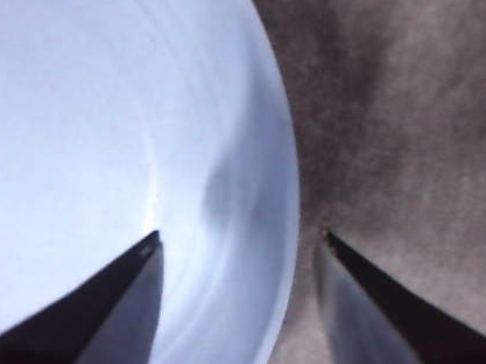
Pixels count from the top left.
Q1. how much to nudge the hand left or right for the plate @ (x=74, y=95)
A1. 4.9 centimetres to the left

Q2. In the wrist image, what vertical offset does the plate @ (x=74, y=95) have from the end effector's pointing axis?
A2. 3.0 centimetres up

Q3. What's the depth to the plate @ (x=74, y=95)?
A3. 15.1 centimetres

